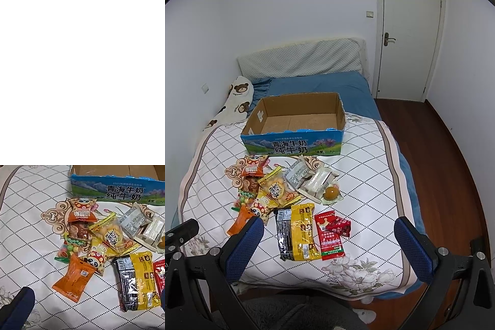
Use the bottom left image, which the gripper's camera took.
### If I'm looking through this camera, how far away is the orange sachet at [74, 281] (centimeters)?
About 37.4 cm

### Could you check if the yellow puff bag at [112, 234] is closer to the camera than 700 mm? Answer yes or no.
Yes

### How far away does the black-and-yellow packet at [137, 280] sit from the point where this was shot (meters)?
About 0.349 m

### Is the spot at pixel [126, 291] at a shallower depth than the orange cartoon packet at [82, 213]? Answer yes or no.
Yes

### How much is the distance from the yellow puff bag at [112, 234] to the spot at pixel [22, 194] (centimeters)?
About 31.2 cm

